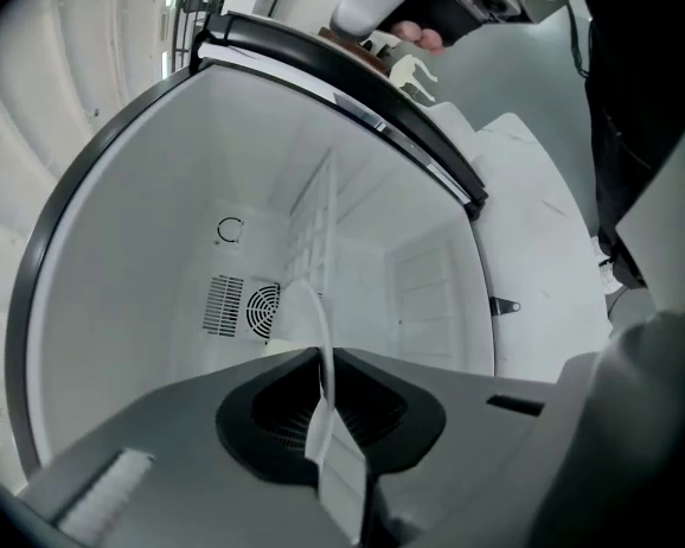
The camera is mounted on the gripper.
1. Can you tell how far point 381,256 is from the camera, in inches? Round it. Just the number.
17
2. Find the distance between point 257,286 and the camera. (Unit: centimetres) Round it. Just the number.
25
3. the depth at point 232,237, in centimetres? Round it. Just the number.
25
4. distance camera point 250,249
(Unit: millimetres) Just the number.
260
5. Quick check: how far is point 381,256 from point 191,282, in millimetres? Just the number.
385
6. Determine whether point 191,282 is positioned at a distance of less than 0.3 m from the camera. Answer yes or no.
yes
